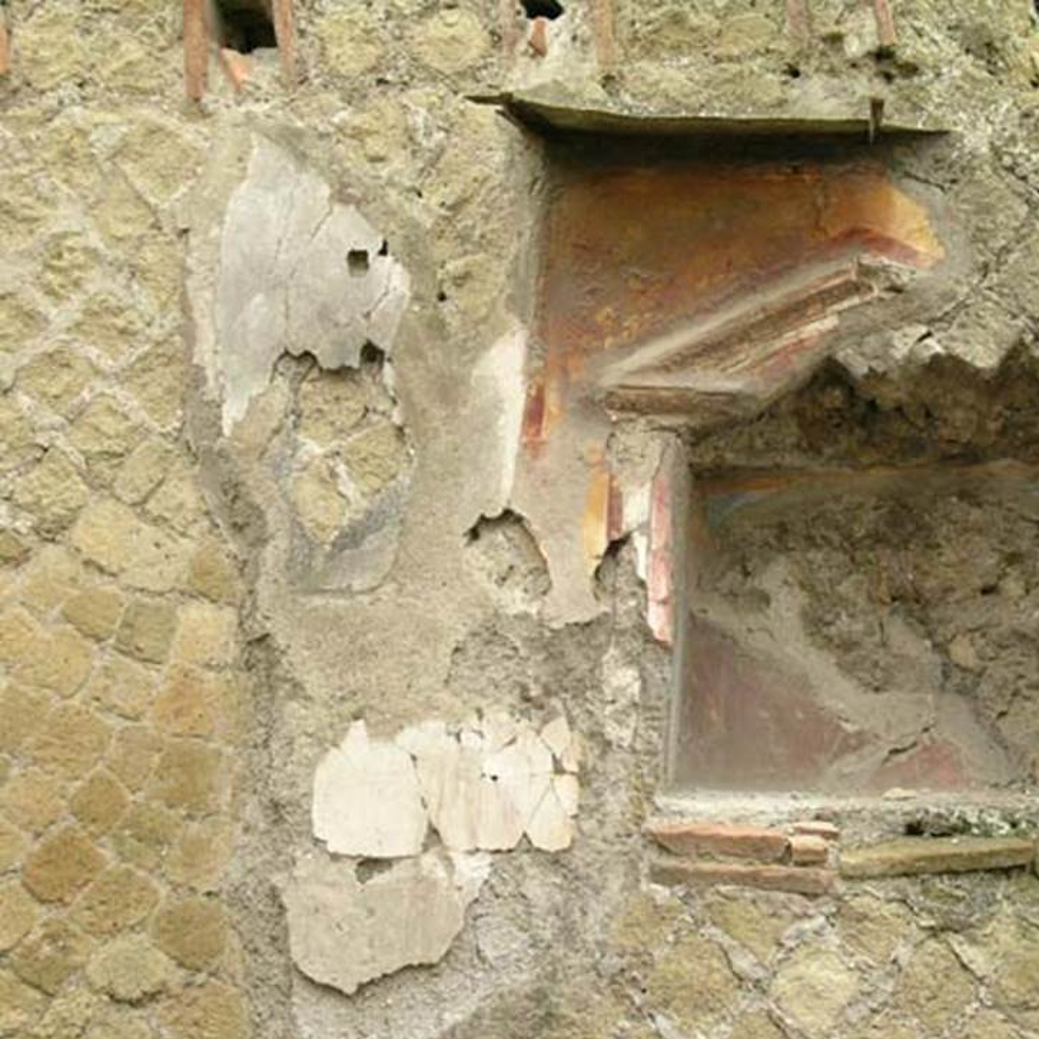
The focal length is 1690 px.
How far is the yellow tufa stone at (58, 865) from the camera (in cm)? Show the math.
Edges: (31, 894), (90, 838)
True size: about 14.5 cm
Size in pixels = sqrt((90 - 31)^2 + (894 - 838)^2) = 81 px
Depth = focal length * true size / size in pixels = 1690 * 14.5 / 81 = 302.5 cm
